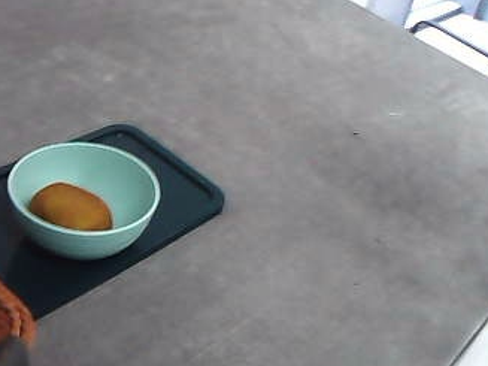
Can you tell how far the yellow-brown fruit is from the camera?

549 mm

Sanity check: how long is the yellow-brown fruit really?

65 mm

